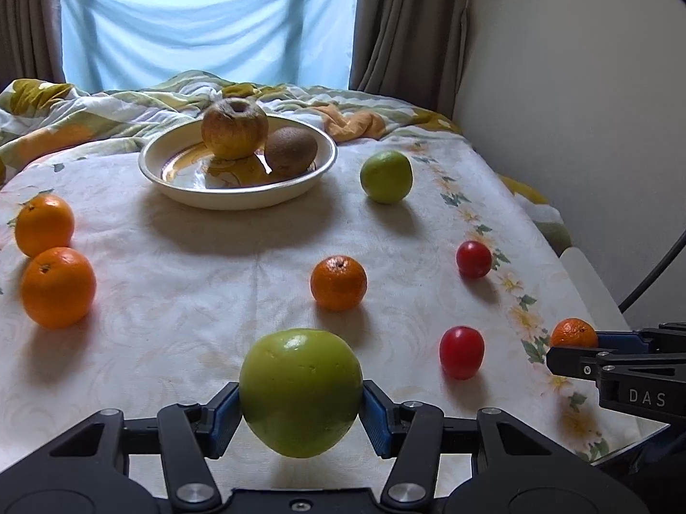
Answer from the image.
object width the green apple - 4.5 centimeters.
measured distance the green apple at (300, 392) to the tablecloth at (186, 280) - 15.5 centimeters.
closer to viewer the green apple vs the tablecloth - The green apple.
